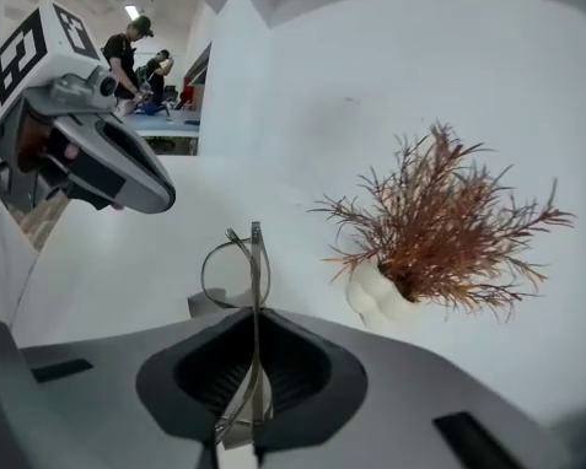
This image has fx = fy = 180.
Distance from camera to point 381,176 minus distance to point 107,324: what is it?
~7.6 in
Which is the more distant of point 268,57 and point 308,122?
Point 268,57
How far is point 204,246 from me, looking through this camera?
~11.0 in
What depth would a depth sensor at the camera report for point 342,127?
~14.7 in
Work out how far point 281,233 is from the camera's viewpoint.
~14.5 in
